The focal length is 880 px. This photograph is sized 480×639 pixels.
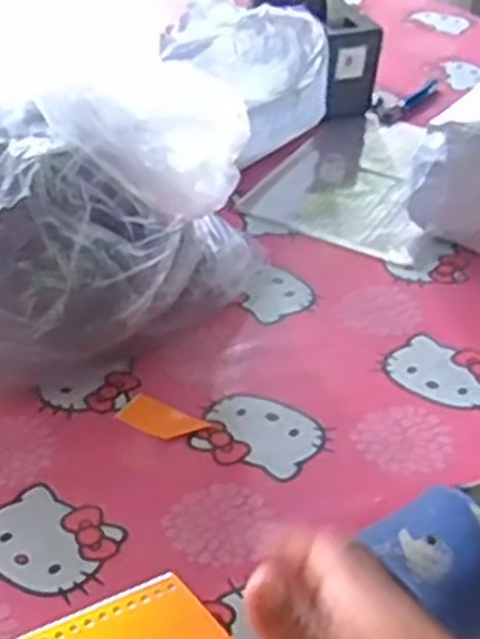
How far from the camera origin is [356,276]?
757 mm

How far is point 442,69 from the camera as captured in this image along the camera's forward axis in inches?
43.65

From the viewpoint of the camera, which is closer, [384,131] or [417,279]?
[417,279]

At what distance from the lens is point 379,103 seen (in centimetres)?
102.7

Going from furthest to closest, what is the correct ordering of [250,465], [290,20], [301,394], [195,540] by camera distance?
[290,20] → [301,394] → [250,465] → [195,540]

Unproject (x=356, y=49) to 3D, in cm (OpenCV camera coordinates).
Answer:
(11.6, -27.3, 95.5)

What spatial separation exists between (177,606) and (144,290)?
277 mm

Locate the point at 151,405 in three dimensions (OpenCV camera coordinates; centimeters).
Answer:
(-6.2, 6.0, 60.9)

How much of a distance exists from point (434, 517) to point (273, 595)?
0.617 ft

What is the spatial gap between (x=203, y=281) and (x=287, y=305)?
83mm

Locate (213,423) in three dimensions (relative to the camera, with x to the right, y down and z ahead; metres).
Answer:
(-0.018, 0.071, 0.600)

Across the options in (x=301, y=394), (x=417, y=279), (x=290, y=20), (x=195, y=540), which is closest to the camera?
(x=195, y=540)

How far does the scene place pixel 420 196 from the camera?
0.792 meters

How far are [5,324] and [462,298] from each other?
0.380 metres

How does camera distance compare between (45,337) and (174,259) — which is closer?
(45,337)

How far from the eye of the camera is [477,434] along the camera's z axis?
613 millimetres

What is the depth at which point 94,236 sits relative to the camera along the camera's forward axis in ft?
1.837

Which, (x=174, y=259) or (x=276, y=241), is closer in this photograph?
(x=174, y=259)

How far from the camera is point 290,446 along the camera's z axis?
0.587 meters

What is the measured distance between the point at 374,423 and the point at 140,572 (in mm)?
201

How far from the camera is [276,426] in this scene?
1.974 ft

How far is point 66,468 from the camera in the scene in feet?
1.817

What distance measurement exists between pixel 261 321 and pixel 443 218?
0.198 m
